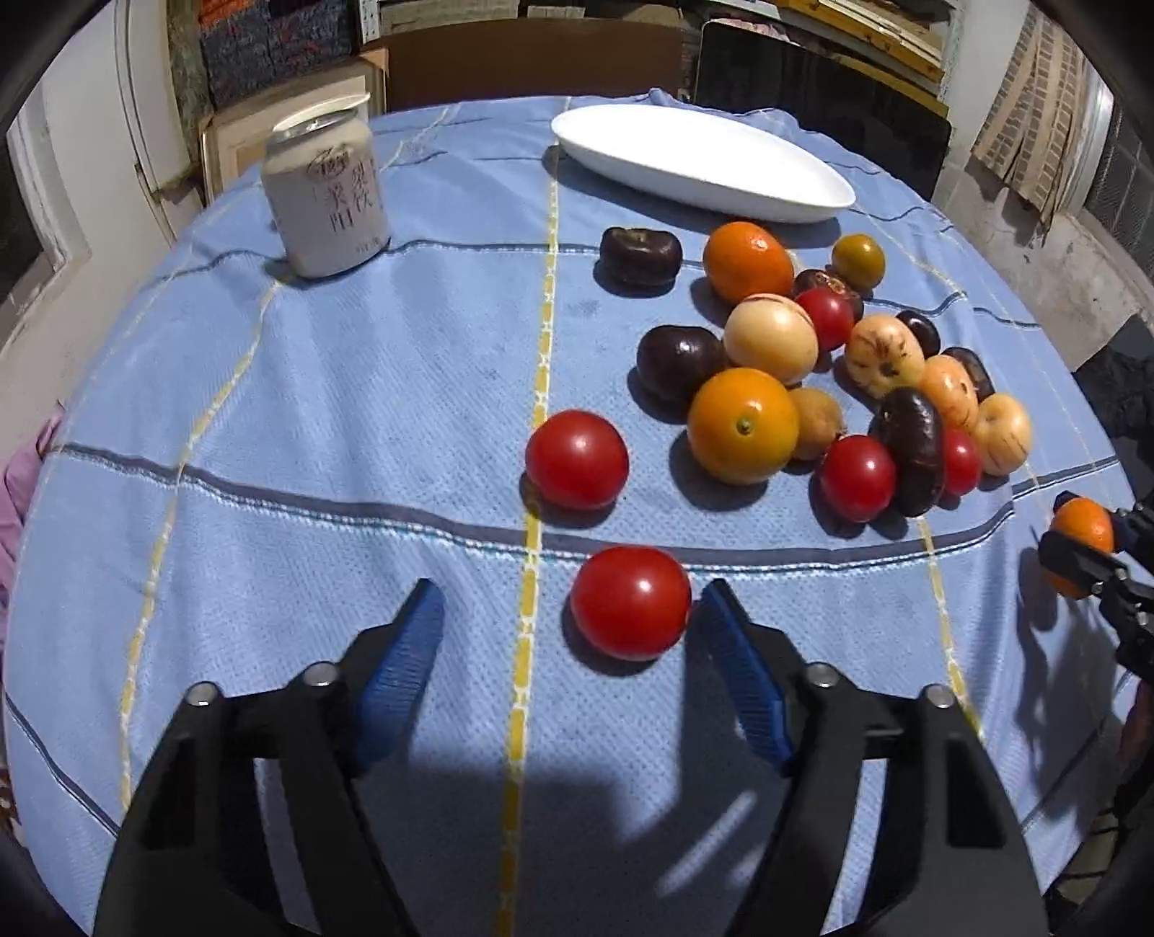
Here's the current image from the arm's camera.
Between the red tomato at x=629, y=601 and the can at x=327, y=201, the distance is 22.6 cm.
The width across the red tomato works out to 3.0 cm.
